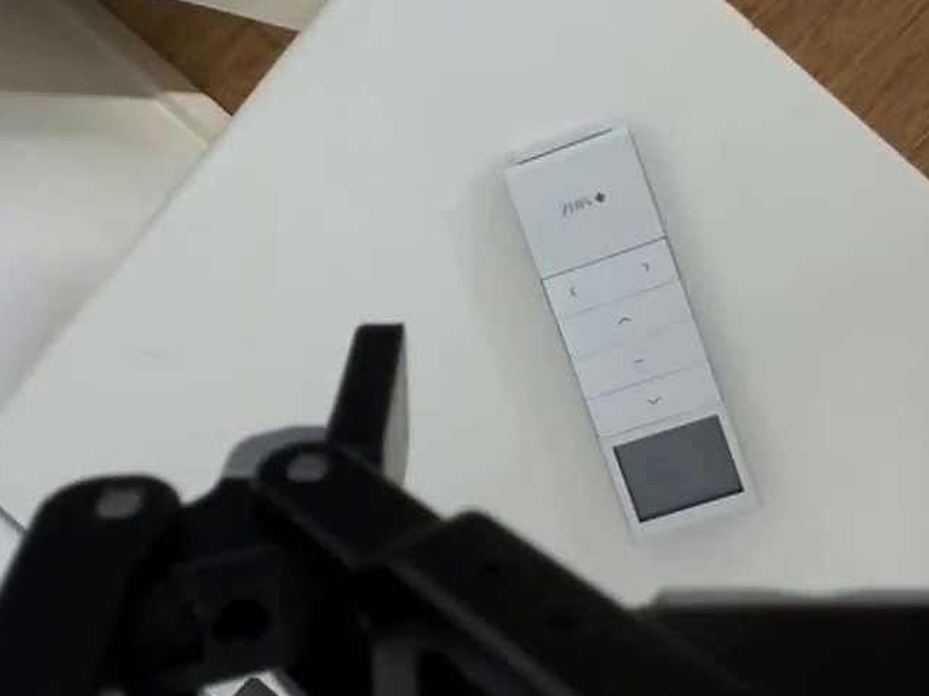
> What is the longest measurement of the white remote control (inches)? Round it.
5 in
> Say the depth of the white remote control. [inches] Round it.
13 in
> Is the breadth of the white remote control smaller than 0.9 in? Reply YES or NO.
NO
